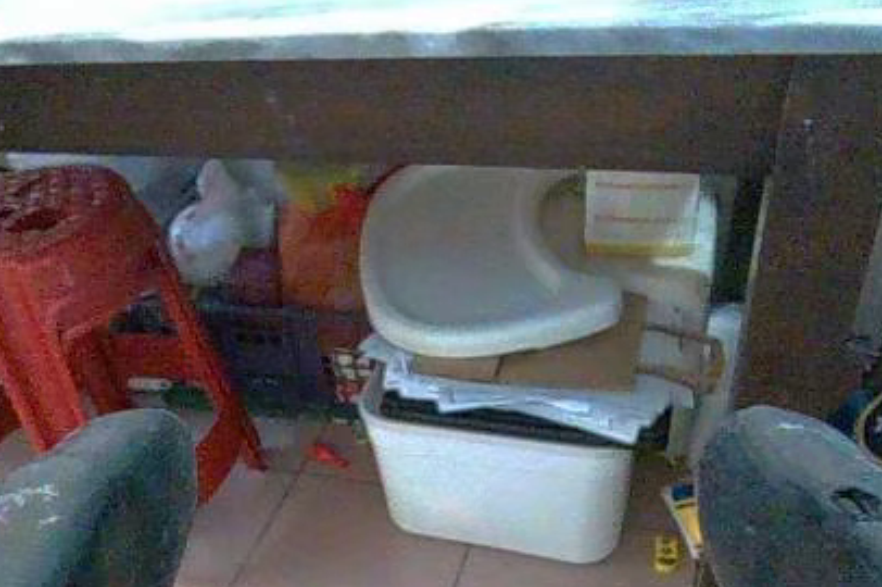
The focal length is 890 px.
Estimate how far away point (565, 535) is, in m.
0.994
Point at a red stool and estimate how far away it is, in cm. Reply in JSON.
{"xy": [7, 272], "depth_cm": 84.9}
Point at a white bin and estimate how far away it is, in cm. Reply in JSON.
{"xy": [470, 485], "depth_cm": 99.1}
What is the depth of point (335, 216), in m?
1.123
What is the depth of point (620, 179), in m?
0.959
